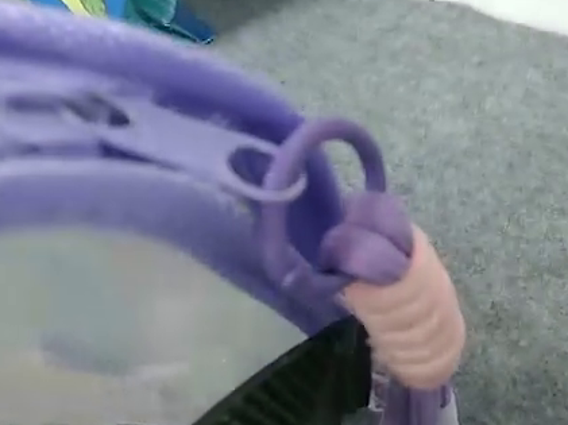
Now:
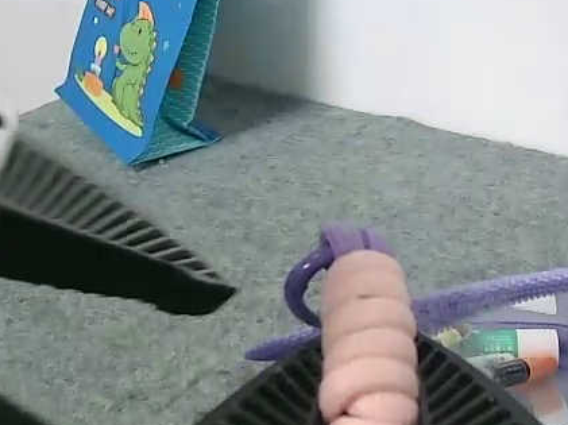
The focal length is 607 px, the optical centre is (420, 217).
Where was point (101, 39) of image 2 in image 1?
out of view
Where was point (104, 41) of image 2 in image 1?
out of view
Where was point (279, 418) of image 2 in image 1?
on the gripper
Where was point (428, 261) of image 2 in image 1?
[495, 241]
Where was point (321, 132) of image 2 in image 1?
[347, 27]
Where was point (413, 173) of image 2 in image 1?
[471, 93]
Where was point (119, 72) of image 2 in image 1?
out of view
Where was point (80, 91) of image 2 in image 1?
out of view
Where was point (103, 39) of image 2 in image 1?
out of view
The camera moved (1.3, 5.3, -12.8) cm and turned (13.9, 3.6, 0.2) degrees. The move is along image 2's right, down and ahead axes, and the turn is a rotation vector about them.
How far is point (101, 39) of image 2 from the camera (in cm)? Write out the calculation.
Match in image 1: out of view, so can't triangulate
Depth ≈ 58.6 cm
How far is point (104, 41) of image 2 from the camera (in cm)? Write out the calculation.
Match in image 1: out of view, so can't triangulate
Depth ≈ 58.1 cm
